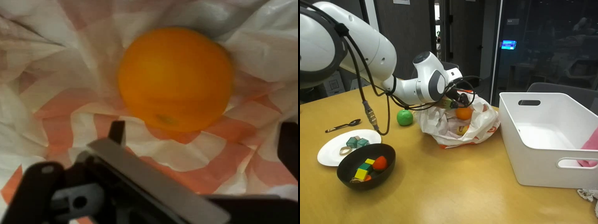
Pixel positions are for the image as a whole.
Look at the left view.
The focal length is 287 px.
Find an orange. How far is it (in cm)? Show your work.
Location: (175, 78)
Endpoints: (123, 56), (227, 105)
Span in the image = sqrt((227 - 123)^2 + (105 - 56)^2) = 115 px
True span: about 8.1 cm
Distance = focal length * true span / span in the image = 287 * 8.1 / 115 = 20.2 cm
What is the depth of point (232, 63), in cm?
20.4
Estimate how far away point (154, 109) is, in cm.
19.9
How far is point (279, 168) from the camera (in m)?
0.185
